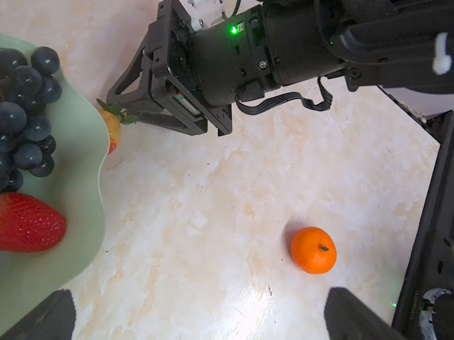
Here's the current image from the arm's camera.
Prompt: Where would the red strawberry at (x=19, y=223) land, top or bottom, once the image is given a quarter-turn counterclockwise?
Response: bottom

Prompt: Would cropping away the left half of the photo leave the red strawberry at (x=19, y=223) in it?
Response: no

